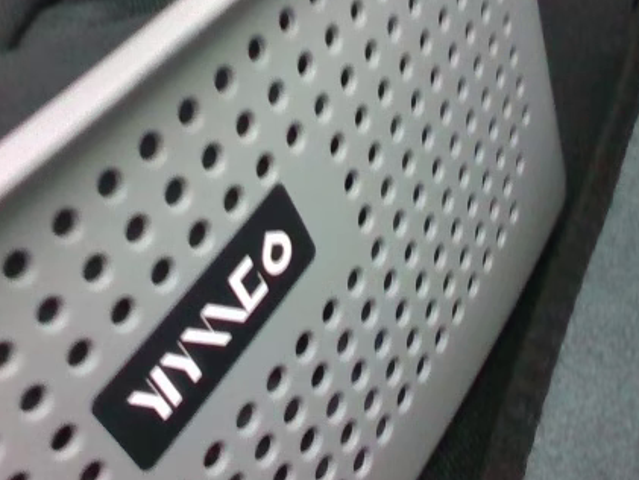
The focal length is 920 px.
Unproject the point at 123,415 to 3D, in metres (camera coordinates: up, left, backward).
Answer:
(-0.030, 0.033, -0.156)

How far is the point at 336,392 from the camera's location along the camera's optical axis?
0.201 metres

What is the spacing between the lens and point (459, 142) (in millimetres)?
225

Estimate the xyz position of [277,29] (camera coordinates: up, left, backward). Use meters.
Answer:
(0.038, 0.008, -0.167)

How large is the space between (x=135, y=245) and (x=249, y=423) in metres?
0.049

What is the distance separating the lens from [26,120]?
0.140 meters

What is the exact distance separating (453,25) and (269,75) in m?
0.064

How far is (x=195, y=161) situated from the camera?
0.158m

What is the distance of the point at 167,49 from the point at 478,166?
0.113 meters

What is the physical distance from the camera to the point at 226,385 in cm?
17.3

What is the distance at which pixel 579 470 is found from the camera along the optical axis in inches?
9.50

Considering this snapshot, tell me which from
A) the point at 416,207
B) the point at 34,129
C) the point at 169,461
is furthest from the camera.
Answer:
the point at 416,207

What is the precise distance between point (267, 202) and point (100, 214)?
0.124 ft

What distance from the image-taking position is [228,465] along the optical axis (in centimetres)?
17.8

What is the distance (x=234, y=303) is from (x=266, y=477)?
40 millimetres

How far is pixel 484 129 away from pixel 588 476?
9.1 cm

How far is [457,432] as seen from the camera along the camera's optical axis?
0.835ft

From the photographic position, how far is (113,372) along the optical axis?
0.500ft

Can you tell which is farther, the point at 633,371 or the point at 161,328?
the point at 633,371

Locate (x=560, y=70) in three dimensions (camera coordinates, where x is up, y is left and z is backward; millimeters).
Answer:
(60, -86, -335)

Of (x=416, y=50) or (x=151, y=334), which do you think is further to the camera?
(x=416, y=50)

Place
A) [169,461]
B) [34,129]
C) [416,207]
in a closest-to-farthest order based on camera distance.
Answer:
[34,129] < [169,461] < [416,207]

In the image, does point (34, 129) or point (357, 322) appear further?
point (357, 322)
